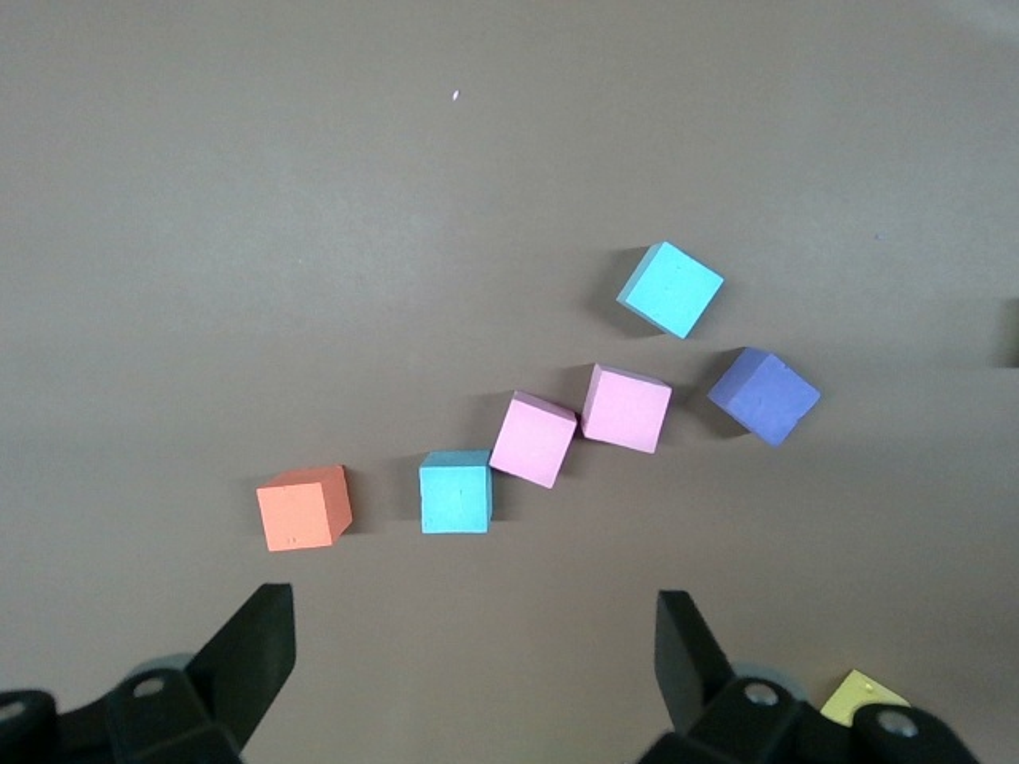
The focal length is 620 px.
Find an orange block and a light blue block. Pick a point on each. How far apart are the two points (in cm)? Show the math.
Orange block: pixel (303, 508), depth ≈ 54.8 cm
Light blue block: pixel (454, 491), depth ≈ 54.5 cm
Offset across the image ≈ 13.6 cm
Depth offset = 54.8 − 54.5 = 0.3 cm
Straight-line distance = √(offset across the image² + depth offset²) = √(13.6² + 0.3²) = 13.6 cm
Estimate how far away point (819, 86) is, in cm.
54.0
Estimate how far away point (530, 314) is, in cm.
57.7
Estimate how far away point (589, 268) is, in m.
0.570
